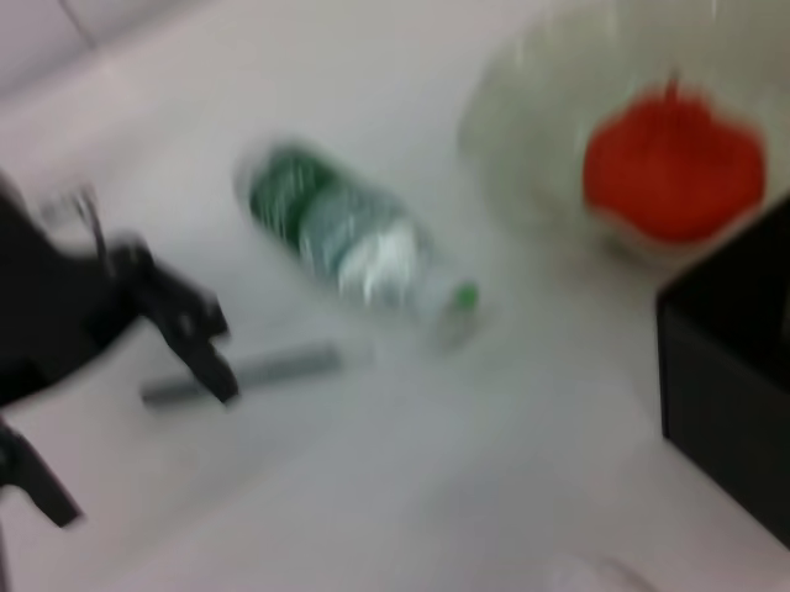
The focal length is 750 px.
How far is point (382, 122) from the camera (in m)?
0.527
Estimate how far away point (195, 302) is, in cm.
27.3
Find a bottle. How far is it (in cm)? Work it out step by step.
Pixel: (352, 233)
Opposite edges: (328, 280), (388, 195)
Size in pixels = sqrt((388 - 328)**2 + (280 - 195)**2) = 104 px
Real size ~ 5.5 cm
Distance = focal length * real size / size in pixels = 750 * 5.5 / 104 = 39.7 cm
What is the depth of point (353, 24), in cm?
62.2
